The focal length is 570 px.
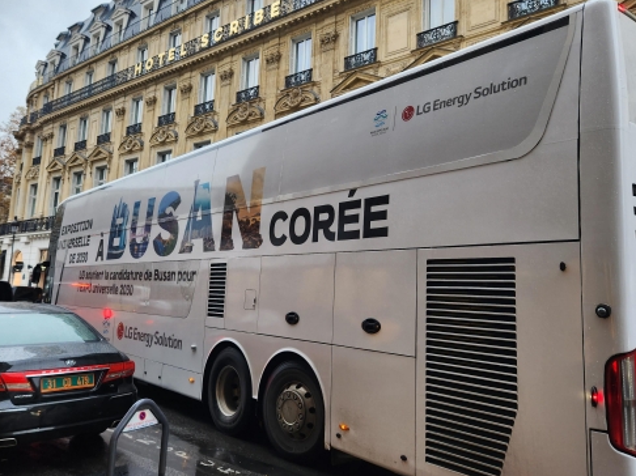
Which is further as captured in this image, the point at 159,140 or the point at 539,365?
the point at 159,140

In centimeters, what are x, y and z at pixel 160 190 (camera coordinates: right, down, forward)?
(-259, -79, 926)

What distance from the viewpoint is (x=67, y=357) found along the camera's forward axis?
220 inches

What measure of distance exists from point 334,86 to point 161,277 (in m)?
14.4

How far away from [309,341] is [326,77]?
694 inches

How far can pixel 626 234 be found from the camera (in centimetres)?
366

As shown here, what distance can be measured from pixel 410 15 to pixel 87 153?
2237 cm

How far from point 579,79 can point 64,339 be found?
17.8ft

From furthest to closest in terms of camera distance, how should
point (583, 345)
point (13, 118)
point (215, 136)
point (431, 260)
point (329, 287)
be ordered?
point (13, 118)
point (215, 136)
point (329, 287)
point (431, 260)
point (583, 345)

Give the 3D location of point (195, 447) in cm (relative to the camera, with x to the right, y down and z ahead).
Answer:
(-140, 238, 652)

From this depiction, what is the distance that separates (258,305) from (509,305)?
3287 mm

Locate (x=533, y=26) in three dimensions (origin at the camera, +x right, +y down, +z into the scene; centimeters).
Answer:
(164, -161, 436)

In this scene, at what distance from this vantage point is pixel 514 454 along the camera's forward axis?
3.98 meters

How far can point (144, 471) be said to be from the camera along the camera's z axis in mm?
5507

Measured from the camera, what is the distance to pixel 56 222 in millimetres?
13412

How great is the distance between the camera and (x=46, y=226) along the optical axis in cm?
3621

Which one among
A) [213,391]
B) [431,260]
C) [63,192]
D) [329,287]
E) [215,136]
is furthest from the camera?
[63,192]

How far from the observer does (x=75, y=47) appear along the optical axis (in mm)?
39376

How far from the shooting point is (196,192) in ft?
27.1

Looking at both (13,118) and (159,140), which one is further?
(13,118)

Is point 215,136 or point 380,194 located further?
point 215,136

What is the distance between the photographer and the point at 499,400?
411cm

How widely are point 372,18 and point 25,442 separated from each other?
64.7ft
